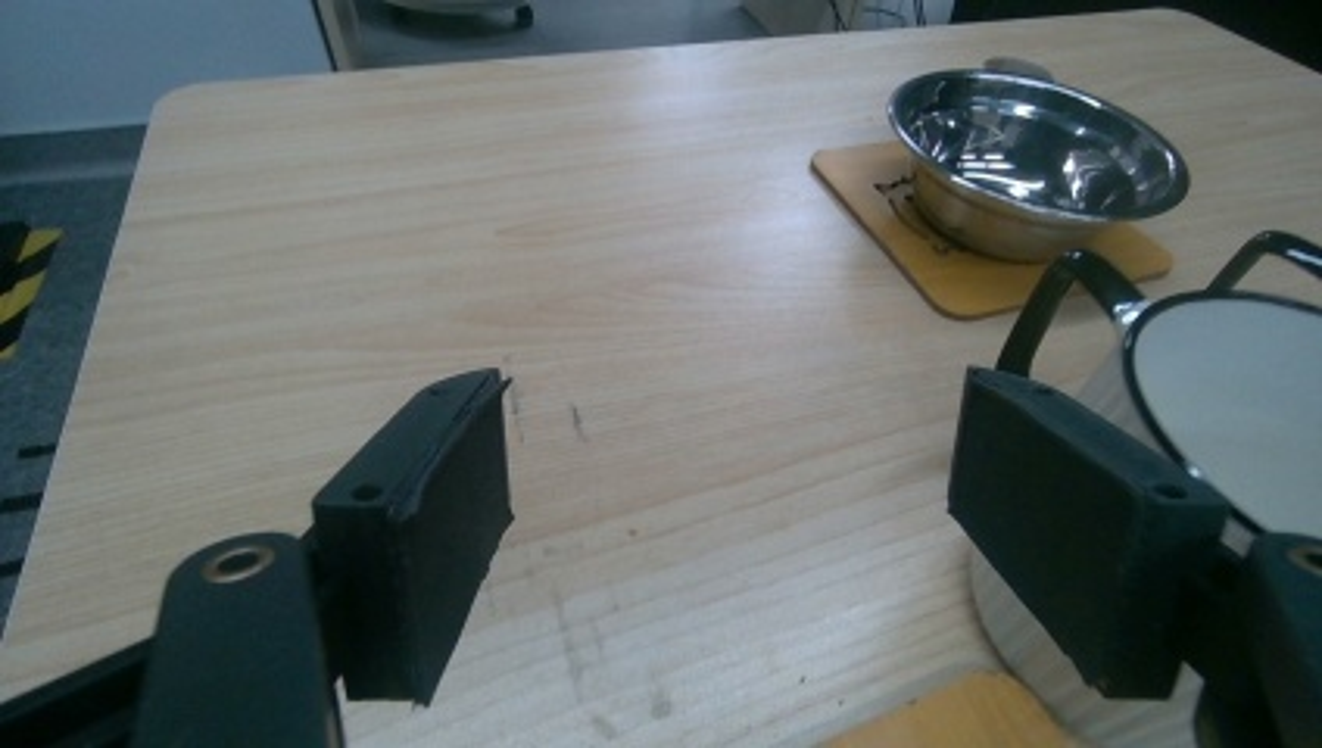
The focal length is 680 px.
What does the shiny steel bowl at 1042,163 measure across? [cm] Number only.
13

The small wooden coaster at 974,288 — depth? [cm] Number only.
31

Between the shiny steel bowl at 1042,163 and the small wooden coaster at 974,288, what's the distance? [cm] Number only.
10

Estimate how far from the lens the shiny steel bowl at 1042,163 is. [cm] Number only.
35

